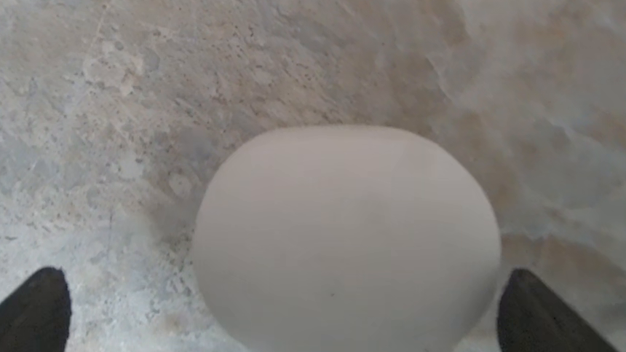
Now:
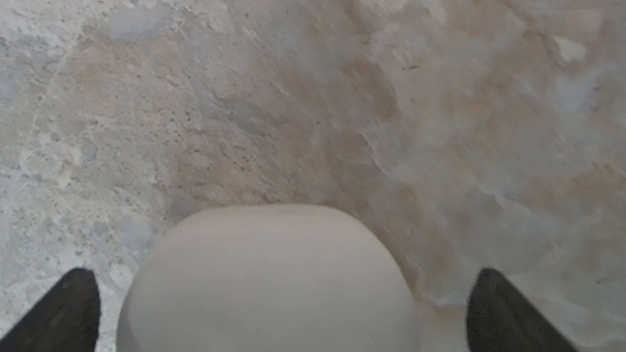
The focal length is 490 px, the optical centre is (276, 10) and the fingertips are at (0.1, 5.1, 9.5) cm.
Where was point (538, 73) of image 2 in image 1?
[617, 4]
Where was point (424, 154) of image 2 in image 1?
[491, 82]
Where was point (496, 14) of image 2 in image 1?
out of view
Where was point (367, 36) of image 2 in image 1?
out of view
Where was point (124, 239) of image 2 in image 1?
[184, 150]
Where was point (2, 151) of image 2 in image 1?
[66, 57]
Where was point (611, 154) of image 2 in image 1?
out of view
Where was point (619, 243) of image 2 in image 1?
out of view
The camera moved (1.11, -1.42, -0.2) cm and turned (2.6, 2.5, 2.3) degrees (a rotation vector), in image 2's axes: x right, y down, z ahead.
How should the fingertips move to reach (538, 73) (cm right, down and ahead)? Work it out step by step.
Match in image 1: (617, 4)
Lens distortion: small
With the camera's turn undone = (617, 4) rotated by (-2.6, -2.5, -2.3) degrees = (586, 13)
Disparity in y = 13 - 73 = -60 px
Pixels from centre = 13 - 10 = 3 px
Depth = (focal length * move down - pixels from centre * move ahead) / disparity = (490 * (-1.42) - 3 * (-0.2)) / (-60) = (-695.8 - (-0.6)) / (-60) = -695.2 / (-60) = 11.6 cm
Right of the camera = (x - centre x) * depth / focal length = (538 - 276) * 11.6 / 490 = 6.2 cm
Down from the camera = (y - centre y) * depth / focal length = (73 - 10) * 11.6 / 490 = 1.5 cm
From the fingertips = (right, down, depth) - fingertips = (6.2, 1.5, 11.6) - (0.1, 5.1, 9.5) = (6.1, -3.6, 2.1) cm
Is that point where the fingertips would close? no
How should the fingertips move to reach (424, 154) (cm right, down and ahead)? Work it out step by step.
Match in image 1: (491, 82)
Lens distortion: small, but non-square pixels can throw off triangulation
Depth by eye ~ 12.3 cm
Right of the camera ~ 3.7 cm
Down from the camera ~ 3.4 cm
From the fingertips = (right, down, depth) - fingertips = (3.7, 3.4, 12.3) - (0.1, 5.1, 9.5) = (3.6, -1.7, 2.8) cm
Is that point where the fingertips would close? no
